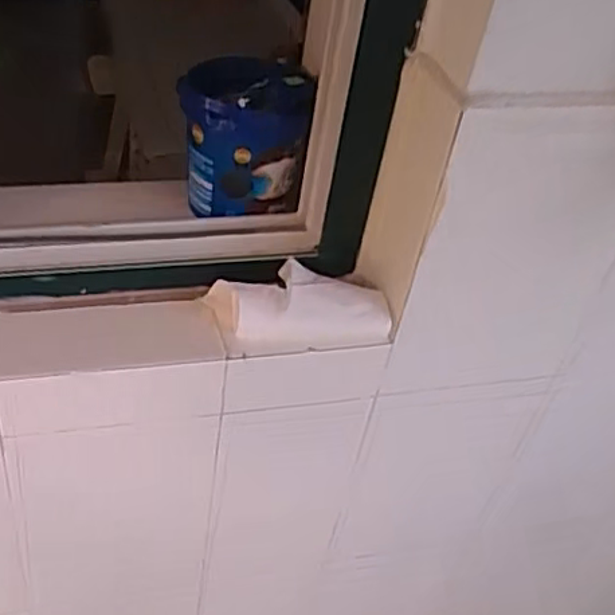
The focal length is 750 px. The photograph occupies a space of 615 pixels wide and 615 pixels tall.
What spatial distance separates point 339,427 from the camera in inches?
29.90

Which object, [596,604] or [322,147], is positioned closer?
[322,147]

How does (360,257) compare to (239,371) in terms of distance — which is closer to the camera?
(239,371)

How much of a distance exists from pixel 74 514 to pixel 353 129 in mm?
476

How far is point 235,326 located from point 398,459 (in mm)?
283

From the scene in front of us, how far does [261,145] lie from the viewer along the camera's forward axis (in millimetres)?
713

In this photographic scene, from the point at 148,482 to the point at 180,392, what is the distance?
162mm

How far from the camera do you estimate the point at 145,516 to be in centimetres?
78.2

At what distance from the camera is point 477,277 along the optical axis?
673 millimetres

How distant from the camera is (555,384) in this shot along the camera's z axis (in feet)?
2.701

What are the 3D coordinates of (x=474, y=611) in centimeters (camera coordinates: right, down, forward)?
(24.2, 44.6, 112.1)

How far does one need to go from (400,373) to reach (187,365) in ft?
0.693

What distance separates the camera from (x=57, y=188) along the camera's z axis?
2.600 feet

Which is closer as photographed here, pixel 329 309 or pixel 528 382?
pixel 329 309

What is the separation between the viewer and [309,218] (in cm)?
76.3

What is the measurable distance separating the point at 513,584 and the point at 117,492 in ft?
2.049

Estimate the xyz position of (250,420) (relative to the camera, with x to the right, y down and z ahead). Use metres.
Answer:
(-0.055, 0.108, 0.712)

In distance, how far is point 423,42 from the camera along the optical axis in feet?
2.033

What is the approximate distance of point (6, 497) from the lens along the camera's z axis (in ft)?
2.206

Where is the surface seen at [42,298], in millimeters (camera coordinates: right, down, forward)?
(-237, -8, 653)

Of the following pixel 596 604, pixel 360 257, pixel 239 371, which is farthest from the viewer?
pixel 596 604

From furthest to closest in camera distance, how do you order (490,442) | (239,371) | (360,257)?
(490,442) → (360,257) → (239,371)

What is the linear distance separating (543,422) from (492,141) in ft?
1.282
